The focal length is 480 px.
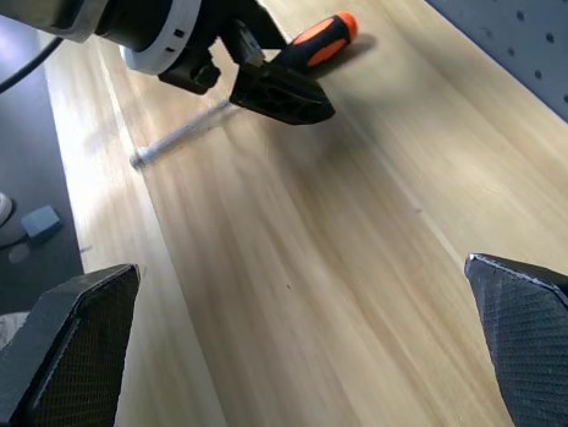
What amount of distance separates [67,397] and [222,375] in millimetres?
177

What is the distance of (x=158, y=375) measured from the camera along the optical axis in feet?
0.79

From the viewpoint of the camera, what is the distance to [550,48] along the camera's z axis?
0.28 meters

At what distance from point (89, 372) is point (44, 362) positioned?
11mm

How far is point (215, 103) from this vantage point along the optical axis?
1.117ft

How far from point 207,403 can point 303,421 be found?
0.157 ft

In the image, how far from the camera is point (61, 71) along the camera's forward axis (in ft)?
1.31

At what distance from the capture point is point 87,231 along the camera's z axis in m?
0.30

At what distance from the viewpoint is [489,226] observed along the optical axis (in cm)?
25.0

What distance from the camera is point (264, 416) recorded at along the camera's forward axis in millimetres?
218

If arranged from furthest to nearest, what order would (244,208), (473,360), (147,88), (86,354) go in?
(147,88) → (244,208) → (473,360) → (86,354)

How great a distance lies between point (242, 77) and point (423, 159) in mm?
111

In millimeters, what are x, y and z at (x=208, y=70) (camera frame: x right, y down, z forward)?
(-44, -81, 276)

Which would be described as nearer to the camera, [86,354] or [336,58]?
[86,354]

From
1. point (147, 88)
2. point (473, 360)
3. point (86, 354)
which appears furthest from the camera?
point (147, 88)

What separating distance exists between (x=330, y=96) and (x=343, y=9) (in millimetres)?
89

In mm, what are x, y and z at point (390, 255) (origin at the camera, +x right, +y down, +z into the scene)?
(54, 22, 251)

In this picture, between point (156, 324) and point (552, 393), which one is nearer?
point (552, 393)

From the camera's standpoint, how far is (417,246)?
0.25 m

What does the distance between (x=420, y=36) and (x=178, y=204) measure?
198mm

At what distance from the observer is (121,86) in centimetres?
37.3

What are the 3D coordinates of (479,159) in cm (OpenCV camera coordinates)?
(10.7, -2.9, 27.3)
